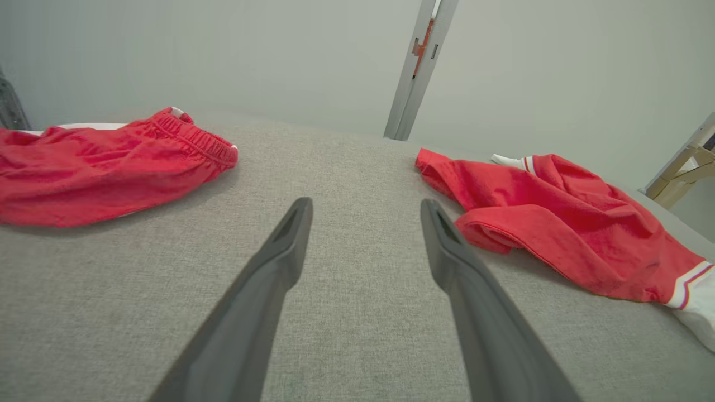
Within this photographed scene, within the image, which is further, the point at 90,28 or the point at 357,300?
the point at 90,28

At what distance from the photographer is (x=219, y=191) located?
10.45 inches

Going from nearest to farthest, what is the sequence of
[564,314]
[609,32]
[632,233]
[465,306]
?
[465,306]
[564,314]
[632,233]
[609,32]

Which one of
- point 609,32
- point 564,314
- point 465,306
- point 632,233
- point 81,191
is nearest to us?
point 465,306

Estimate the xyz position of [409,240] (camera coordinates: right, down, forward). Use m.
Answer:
(0.050, 0.047, 0.265)

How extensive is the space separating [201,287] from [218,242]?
40 mm

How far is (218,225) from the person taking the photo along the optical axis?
0.233m

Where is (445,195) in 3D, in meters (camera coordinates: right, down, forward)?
(0.107, 0.004, 0.333)

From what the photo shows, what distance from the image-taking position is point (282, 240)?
8.2cm

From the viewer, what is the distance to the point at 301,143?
1.248 feet

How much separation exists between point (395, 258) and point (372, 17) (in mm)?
584

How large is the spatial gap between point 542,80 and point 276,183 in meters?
0.781

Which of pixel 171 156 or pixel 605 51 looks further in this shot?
pixel 605 51

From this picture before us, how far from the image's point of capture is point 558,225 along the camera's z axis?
25.6 cm

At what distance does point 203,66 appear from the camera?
644 mm

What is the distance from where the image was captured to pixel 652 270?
10.27 inches

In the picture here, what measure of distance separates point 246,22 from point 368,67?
29.4 centimetres

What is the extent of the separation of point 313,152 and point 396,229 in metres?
0.161

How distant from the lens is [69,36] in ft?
1.900

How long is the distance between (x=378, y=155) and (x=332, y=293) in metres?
0.238

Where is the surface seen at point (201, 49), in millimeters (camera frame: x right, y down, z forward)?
(-362, -331, 622)

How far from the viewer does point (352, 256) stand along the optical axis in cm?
23.6

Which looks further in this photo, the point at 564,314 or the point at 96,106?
the point at 96,106
